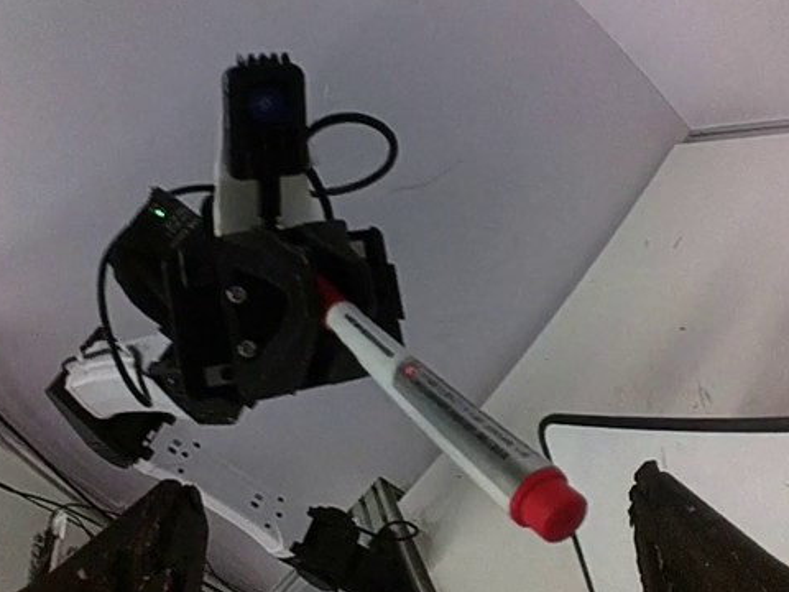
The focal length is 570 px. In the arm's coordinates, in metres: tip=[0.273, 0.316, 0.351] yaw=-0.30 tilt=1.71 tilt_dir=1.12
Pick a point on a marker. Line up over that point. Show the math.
Marker: at (510, 471)
Where the gripper would land: below the image
Gap right in the image ~ 0.018 m
Gap up in the image ~ -0.001 m
Image right, in the arm's axes = (cos(yaw), sin(yaw)) = (cos(-0.30), sin(-0.30)) = (0.955, -0.296)
Image up, in the arm's axes = (-sin(yaw), cos(yaw)) = (0.296, 0.955)
Move = gap right * image right + gap up * image up = 0.018 * (0.955, -0.296) + (-0.001) * (0.296, 0.955) = (0.017, -0.006) m
New position = tip + move = (0.273, 0.316) + (0.017, -0.006) = (0.290, 0.310) m
Length of the move = sqrt(0.017**2 + (-0.006)**2) = 0.018 m
Lined up already (within 0.02 m)? 0.018 < 0.02, so yes
